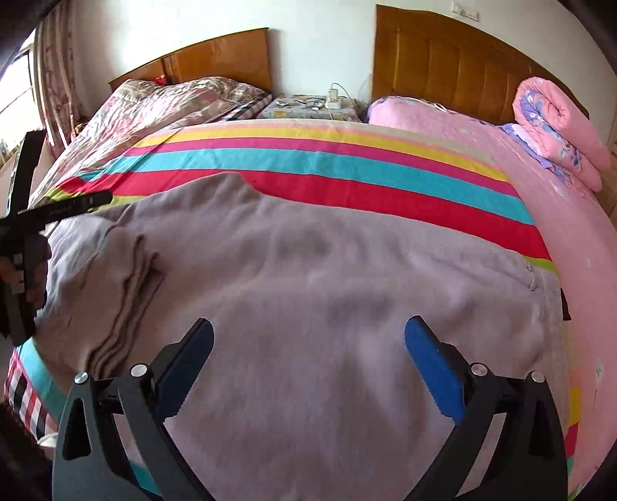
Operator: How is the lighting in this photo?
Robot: The room is brightly lit, with daylight coming from a window at the left.
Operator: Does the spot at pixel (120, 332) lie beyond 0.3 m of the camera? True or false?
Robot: False
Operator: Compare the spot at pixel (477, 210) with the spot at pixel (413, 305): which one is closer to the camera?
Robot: The spot at pixel (413, 305)
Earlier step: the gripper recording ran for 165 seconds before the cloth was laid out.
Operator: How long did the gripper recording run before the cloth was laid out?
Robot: 165 seconds
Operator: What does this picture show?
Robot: A gripper's view of a bedroom with a greyish-mauve cloth laid over a striped cover, partly bunched at the left where another gripper is held, and two wooden headboards behind.
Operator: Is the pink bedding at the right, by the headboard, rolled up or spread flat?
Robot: Rolled up
